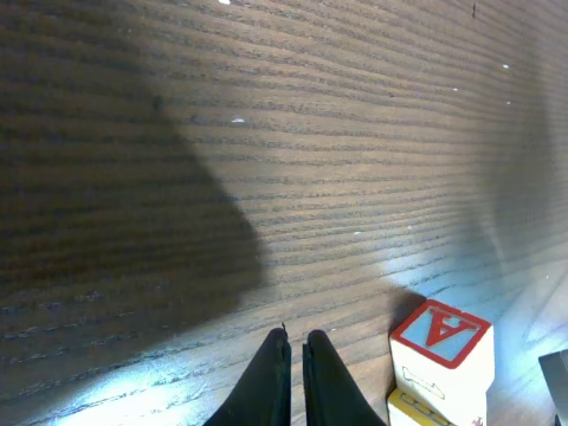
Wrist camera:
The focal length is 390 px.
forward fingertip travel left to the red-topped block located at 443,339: 0.041 meters
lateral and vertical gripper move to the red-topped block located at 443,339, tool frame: right by 0.057 meters, then down by 0.036 meters
